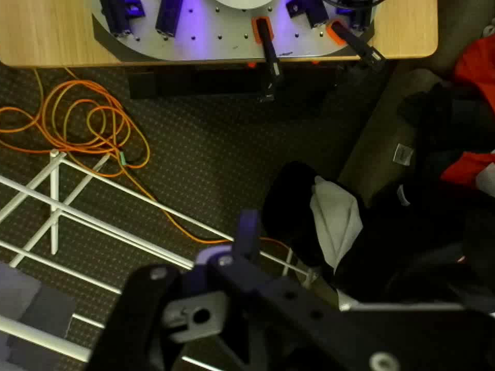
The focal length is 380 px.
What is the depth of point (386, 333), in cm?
8.5
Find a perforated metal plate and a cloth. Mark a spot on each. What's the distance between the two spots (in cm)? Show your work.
Perforated metal plate: pixel (210, 21), depth ≈ 59.2 cm
Cloth: pixel (334, 205), depth ≈ 83.8 cm
Gap in the image plane ≈ 37.3 cm
Depth gap = 83.8 − 59.2 = 24.6 cm
Straight-line distance = √(gap in the image plane² + depth gap²) = √(37.3² + 24.6²) = 44.7 cm
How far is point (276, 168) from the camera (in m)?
1.35
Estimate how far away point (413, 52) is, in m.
0.64
